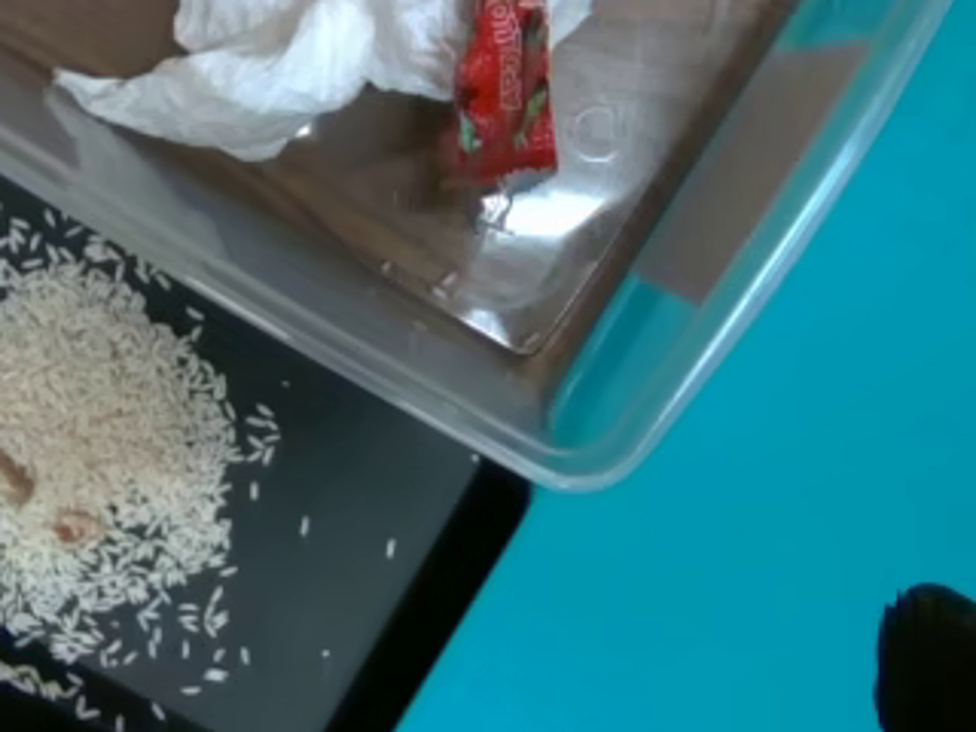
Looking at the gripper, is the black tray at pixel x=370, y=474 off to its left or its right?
left
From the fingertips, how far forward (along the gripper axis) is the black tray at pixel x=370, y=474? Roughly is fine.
21 centimetres
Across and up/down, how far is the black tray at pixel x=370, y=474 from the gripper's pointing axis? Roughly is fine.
1 centimetre left / 14 centimetres down
